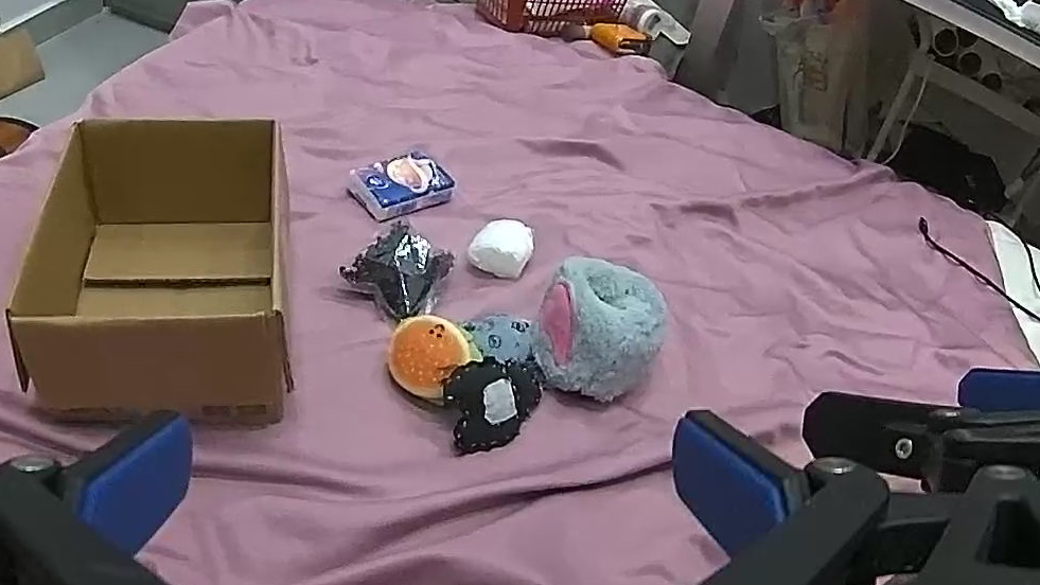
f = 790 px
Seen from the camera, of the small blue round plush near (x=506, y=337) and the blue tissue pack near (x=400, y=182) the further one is the blue tissue pack.
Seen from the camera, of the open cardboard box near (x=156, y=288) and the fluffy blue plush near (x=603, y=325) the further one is the open cardboard box.
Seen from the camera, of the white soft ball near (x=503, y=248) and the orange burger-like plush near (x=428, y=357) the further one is the white soft ball.
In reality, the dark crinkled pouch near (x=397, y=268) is 6 centimetres wide.
